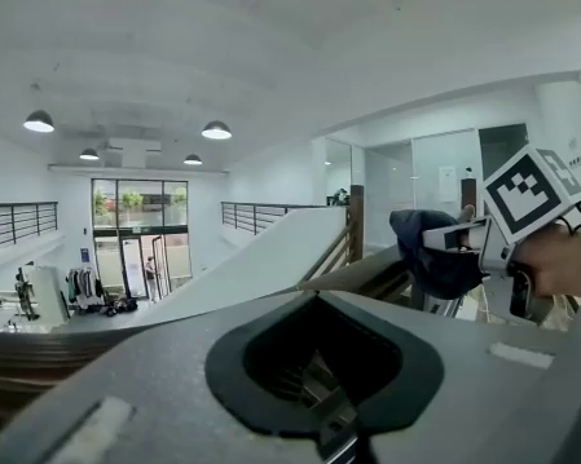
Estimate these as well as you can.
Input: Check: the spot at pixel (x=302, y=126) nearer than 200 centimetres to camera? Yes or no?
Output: No
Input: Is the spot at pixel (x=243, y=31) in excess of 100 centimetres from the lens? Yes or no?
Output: Yes
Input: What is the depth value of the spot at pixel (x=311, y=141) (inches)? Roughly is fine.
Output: 126 inches
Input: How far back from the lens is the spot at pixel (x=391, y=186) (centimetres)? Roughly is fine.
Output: 376 centimetres
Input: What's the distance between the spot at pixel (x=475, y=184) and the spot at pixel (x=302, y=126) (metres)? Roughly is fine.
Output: 2.61 metres
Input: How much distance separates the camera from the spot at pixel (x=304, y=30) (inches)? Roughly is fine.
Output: 75 inches
